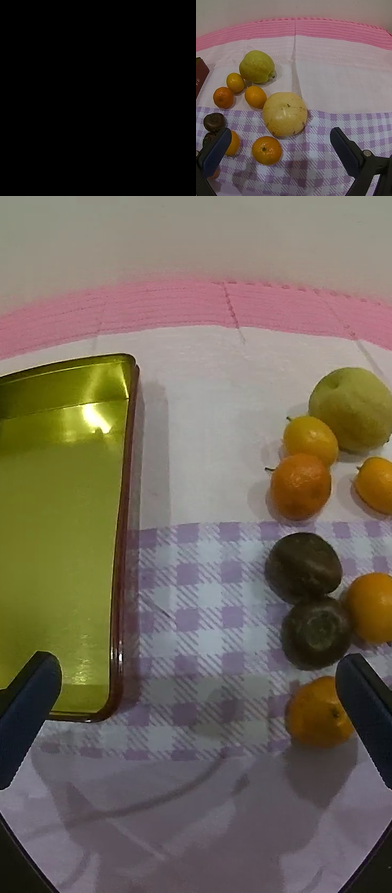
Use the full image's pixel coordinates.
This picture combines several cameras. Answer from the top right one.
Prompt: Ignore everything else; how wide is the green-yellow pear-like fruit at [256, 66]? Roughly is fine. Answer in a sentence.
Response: The span of the green-yellow pear-like fruit at [256, 66] from edge to edge is 6cm.

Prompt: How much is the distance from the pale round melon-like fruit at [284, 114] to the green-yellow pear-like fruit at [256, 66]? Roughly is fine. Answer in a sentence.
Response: As the crow flies, the pale round melon-like fruit at [284, 114] to the green-yellow pear-like fruit at [256, 66] is 9cm.

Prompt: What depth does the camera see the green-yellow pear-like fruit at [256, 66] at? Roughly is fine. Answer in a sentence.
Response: The camera is separated from the green-yellow pear-like fruit at [256, 66] by 18cm.

